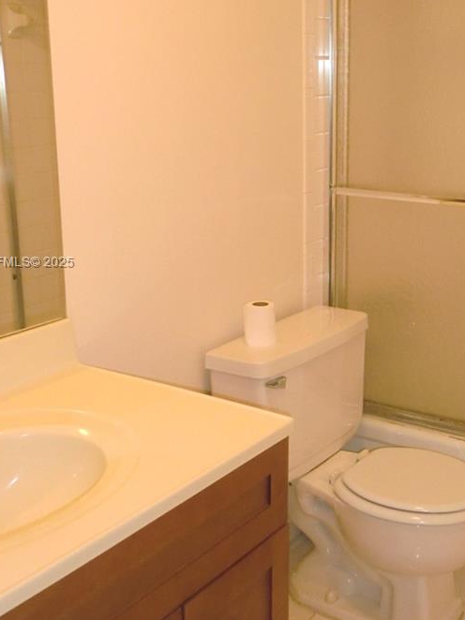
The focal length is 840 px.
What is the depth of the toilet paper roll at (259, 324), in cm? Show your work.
Edge pixels: (259, 300), (259, 348)
Real span ≈ 13.0 cm
Span in pixels = 348 - 300 = 48 px
Depth = focal length * real span / span in pixels = 840 * 13.0 / 48 = 227.5 cm
